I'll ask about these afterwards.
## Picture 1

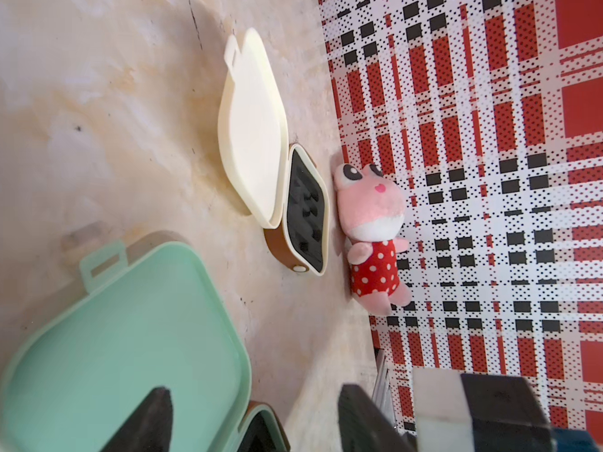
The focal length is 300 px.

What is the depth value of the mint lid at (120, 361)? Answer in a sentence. Seen from the camera, the mint lid at (120, 361) lies at a depth of 122 mm.
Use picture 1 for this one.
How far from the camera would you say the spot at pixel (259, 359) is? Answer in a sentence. The spot at pixel (259, 359) lies at roughly 226 mm from the camera.
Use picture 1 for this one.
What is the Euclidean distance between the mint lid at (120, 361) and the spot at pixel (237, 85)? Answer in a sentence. The Euclidean distance from the mint lid at (120, 361) to the spot at pixel (237, 85) measures 141 mm.
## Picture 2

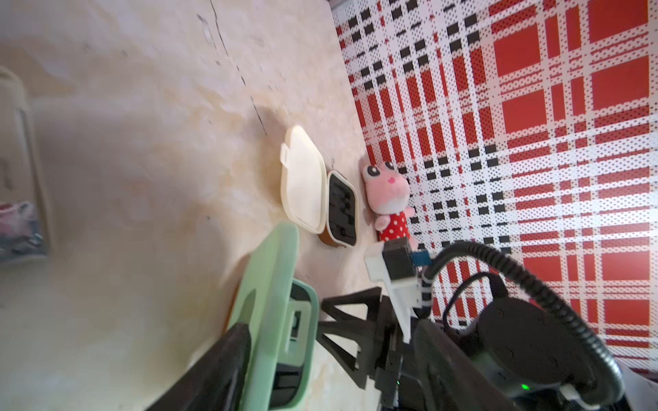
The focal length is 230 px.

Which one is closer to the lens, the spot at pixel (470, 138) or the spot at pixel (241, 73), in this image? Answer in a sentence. Of the two, the spot at pixel (470, 138) and the spot at pixel (241, 73), the one nearest the camera is the spot at pixel (241, 73).
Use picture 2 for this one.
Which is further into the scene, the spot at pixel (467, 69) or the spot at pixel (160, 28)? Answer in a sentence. For the spot at pixel (467, 69) versus the spot at pixel (160, 28), the deeper object is the spot at pixel (467, 69).
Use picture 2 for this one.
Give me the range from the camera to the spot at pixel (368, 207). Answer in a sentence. From where the picture was taken, the spot at pixel (368, 207) is about 517 mm away.
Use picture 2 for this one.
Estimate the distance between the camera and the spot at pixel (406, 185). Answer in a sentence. The z-distance from the camera to the spot at pixel (406, 185) is 493 mm.
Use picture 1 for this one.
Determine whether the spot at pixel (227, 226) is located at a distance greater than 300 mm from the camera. No.
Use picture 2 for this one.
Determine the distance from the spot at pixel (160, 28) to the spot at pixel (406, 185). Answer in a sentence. In the real scene, the spot at pixel (160, 28) and the spot at pixel (406, 185) are separated by 440 mm, point to point.
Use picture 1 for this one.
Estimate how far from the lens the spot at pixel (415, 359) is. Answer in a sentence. The distance from the camera to the spot at pixel (415, 359) comes out to 644 mm.
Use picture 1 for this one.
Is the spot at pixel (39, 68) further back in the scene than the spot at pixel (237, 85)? No.
